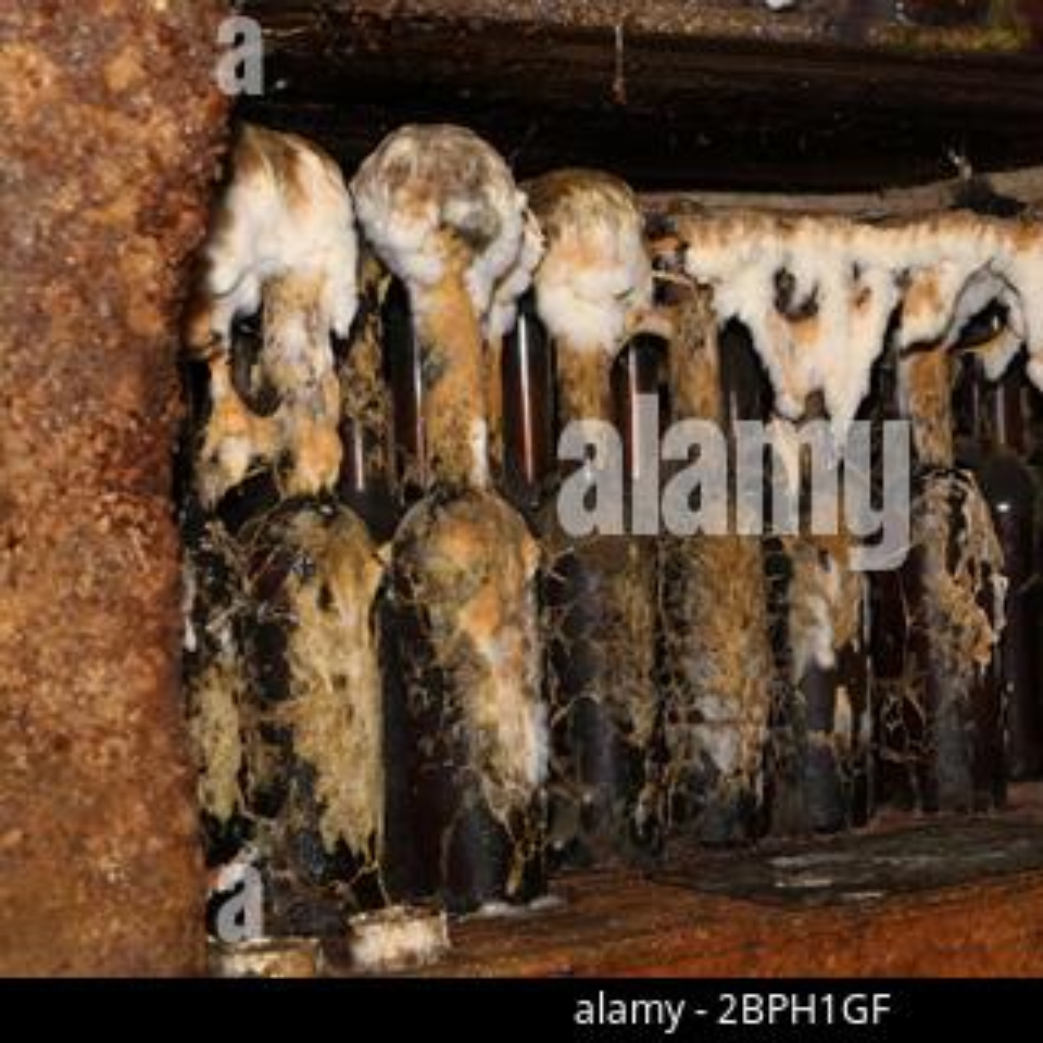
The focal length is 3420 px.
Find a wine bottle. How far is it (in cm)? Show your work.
Location: (457, 532)
Edges: (444, 128), (470, 910)
Apparent span = √((470 − 444)² + (910 − 128)²) = 782 px
Physical span ≈ 31.6 cm
Depth = focal length × physical span ÷ apparent span = 3420 × 31.6 ÷ 782 = 138.2 cm
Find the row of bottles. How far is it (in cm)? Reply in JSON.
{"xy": [663, 646], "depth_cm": 150.6}
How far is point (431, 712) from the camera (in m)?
1.380
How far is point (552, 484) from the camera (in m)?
1.475
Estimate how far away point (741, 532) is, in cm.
152.2
